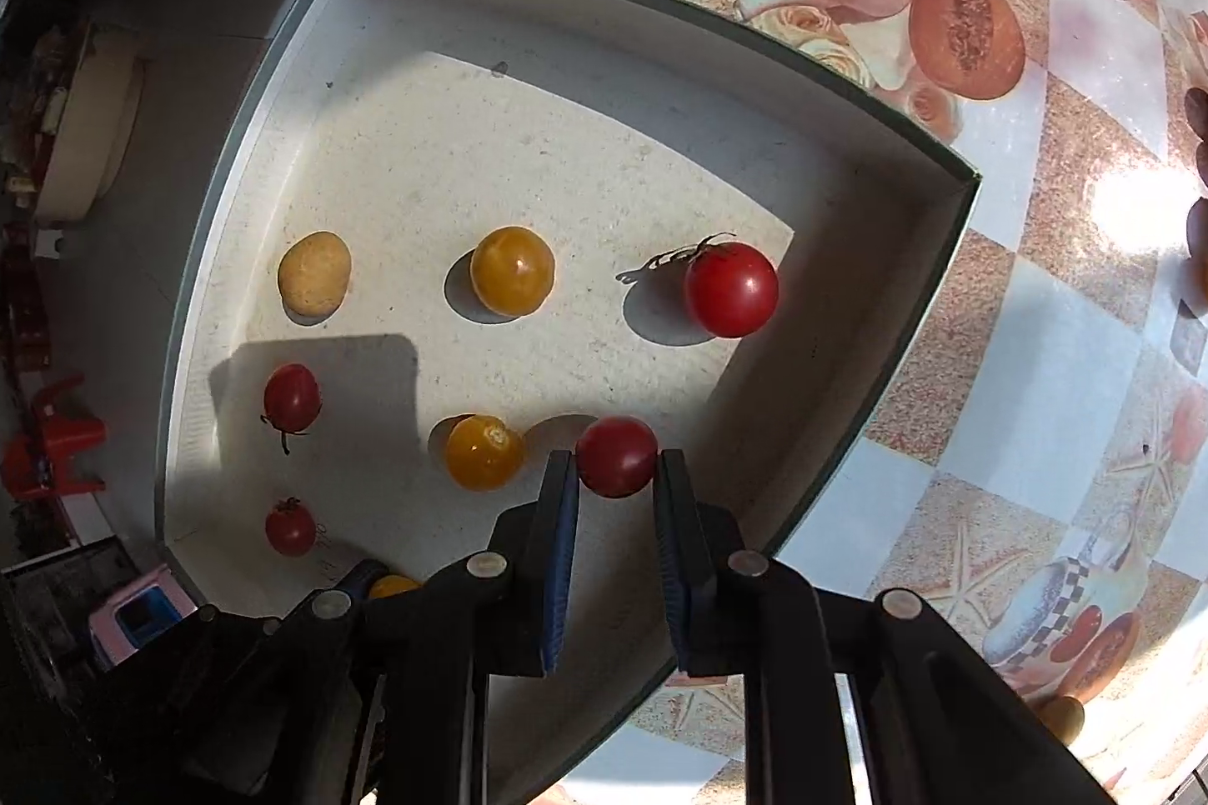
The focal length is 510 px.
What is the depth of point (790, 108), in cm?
11.3
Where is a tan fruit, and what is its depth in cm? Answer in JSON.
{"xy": [316, 267], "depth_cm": 13.8}
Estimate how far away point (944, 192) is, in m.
0.097
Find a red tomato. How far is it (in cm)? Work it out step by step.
Pixel: (617, 447)
Endpoints: (575, 457), (655, 457)
Size in pixels = 655 - 575 = 80 px
Real size ~ 1.9 cm
Distance from the camera = focal length * real size / size in pixels = 510 * 1.9 / 80 = 12.1 cm
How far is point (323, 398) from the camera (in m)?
0.165
